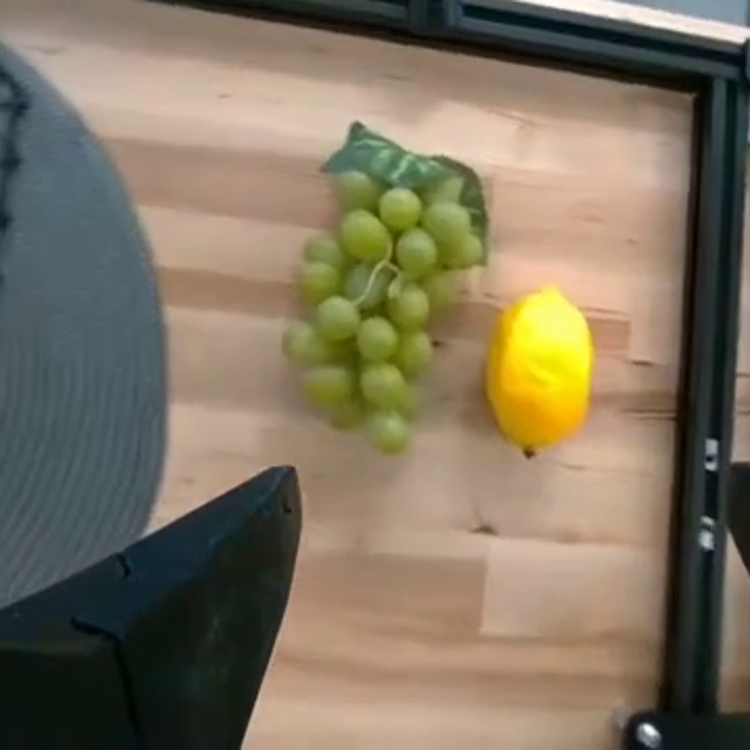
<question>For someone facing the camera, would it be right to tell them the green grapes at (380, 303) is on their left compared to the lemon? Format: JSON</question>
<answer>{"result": "no"}</answer>
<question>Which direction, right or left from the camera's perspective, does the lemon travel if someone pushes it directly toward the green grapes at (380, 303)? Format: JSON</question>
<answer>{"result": "left"}</answer>
